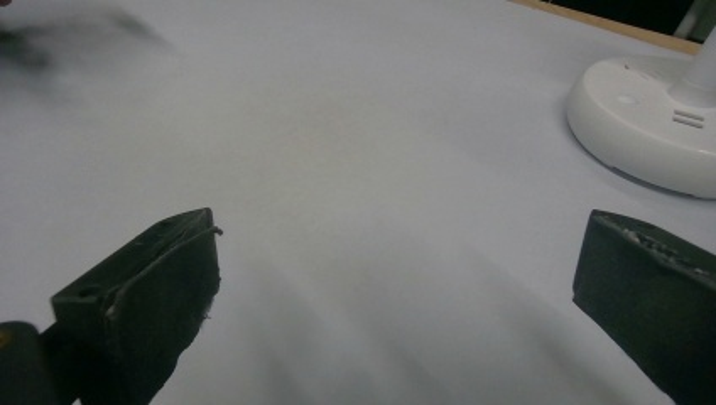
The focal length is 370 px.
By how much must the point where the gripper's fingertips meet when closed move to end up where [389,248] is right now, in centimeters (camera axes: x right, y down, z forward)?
(0.6, 1.5, 5.8)

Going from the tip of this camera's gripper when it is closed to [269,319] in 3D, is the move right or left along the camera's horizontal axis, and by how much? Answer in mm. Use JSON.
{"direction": "left", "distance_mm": 44}

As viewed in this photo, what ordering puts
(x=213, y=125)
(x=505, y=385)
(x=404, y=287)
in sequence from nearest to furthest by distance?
(x=505, y=385), (x=404, y=287), (x=213, y=125)

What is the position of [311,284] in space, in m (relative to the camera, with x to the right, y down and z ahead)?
(-0.020, 0.035, 0.157)

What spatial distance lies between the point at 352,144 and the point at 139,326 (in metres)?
0.177

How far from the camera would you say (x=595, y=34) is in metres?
0.348

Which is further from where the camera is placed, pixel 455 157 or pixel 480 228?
pixel 455 157

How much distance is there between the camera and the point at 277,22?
360 millimetres

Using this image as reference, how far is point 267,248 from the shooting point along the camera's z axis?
0.170m

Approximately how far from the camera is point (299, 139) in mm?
228

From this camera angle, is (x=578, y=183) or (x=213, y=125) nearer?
(x=578, y=183)

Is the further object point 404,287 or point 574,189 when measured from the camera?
point 574,189

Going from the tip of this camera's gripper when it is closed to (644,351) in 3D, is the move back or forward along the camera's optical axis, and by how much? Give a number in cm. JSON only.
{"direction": "back", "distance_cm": 4.2}

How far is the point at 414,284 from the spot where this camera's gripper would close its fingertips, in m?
0.056

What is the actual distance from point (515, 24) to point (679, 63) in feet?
0.524

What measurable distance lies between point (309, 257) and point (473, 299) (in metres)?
0.073

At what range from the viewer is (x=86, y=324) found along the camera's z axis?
2.17 inches

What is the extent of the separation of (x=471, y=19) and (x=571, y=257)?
0.967ft

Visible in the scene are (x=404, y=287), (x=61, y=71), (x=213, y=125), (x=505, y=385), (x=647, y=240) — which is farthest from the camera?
(x=61, y=71)

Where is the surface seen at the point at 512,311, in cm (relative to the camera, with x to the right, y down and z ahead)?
(6.3, 4.5, 14.9)

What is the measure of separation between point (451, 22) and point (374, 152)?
0.736 ft

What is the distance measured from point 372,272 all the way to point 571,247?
9.5cm

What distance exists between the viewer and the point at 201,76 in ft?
0.930

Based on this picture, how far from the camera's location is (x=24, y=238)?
173 millimetres

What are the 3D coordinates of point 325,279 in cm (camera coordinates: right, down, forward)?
(-1.4, 3.3, 15.9)

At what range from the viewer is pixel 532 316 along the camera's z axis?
148 millimetres

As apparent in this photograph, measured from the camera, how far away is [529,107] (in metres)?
0.257
